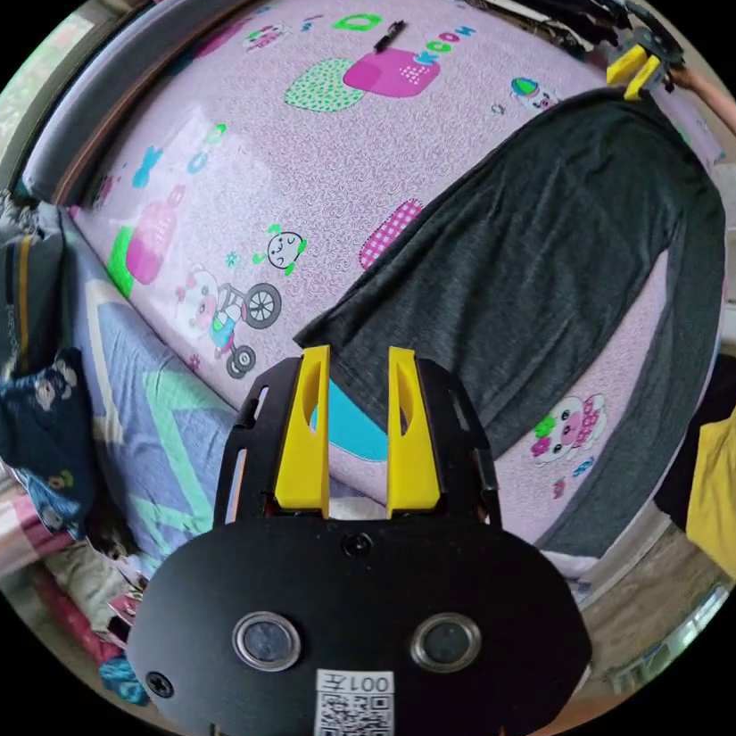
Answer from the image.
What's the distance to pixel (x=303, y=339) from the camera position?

Estimated at 268 mm.

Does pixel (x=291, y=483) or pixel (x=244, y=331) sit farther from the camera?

Pixel (x=244, y=331) is further.

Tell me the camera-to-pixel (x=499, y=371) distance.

I'd say 260 mm.

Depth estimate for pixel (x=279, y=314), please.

Depth: 271 mm.

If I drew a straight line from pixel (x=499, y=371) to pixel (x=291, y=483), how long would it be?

~259 mm

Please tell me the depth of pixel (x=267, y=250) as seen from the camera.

259 mm, roughly.

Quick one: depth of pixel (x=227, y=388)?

Approximately 297 mm.

